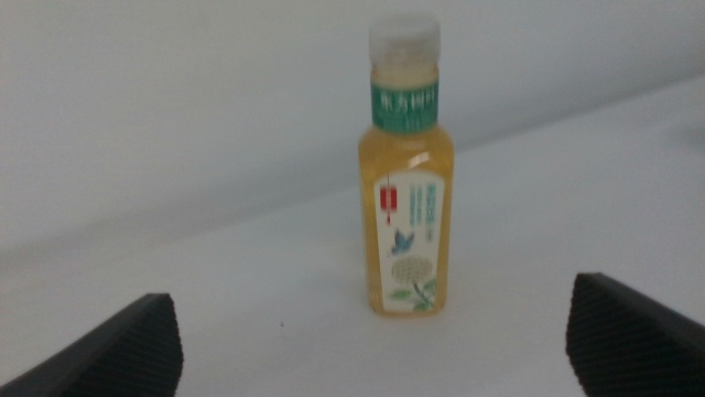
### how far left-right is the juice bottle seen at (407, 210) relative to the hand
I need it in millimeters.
My estimate is 31 mm right.

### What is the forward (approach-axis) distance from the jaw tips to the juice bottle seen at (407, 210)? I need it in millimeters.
Approximately 192 mm.

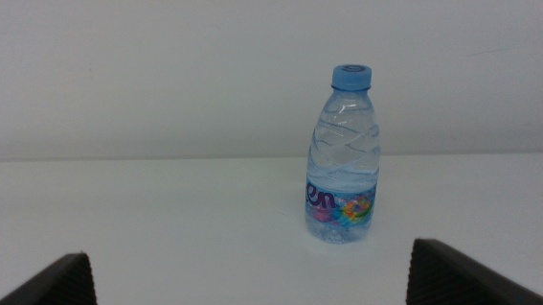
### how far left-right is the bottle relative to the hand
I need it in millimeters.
My estimate is 86 mm right.

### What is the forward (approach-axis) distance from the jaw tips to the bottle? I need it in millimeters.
Approximately 256 mm.

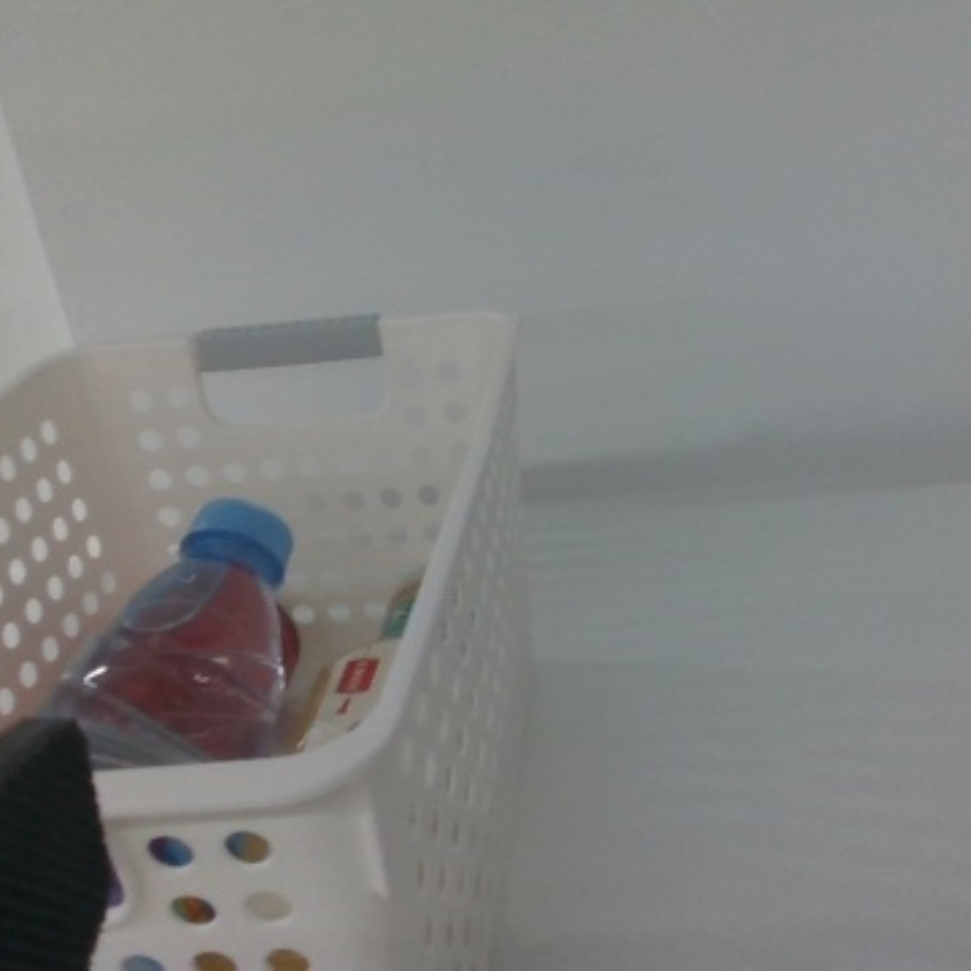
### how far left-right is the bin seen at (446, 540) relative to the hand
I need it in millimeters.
My estimate is 22 mm left.

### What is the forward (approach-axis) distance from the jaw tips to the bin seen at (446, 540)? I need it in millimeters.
Approximately 154 mm.

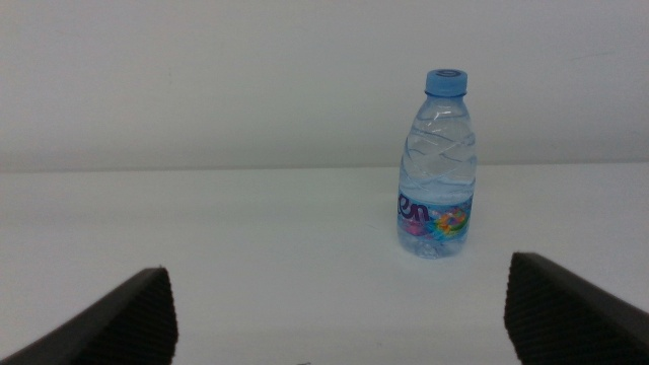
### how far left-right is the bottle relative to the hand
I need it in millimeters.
My estimate is 87 mm right.

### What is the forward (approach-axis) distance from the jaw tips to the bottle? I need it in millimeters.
Approximately 257 mm.

